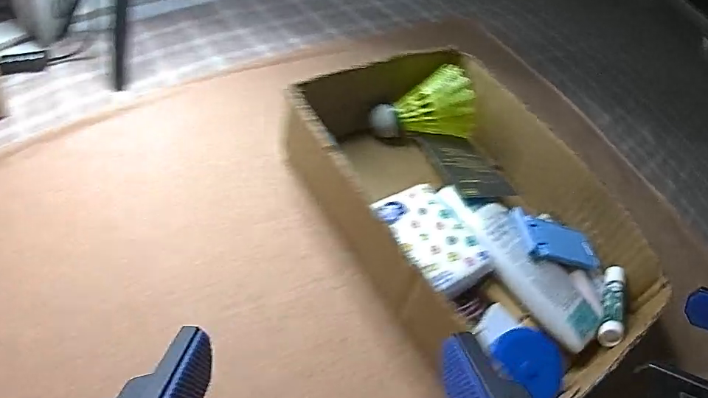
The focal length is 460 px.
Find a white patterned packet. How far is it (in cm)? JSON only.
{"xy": [436, 240], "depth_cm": 28.0}
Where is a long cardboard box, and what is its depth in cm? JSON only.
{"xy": [318, 170], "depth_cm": 29.8}
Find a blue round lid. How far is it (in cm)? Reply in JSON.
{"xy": [528, 365], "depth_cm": 22.5}
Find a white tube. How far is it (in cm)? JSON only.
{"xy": [535, 281], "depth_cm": 26.6}
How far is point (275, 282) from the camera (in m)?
0.287
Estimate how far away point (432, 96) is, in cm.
34.5
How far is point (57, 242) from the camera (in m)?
0.278
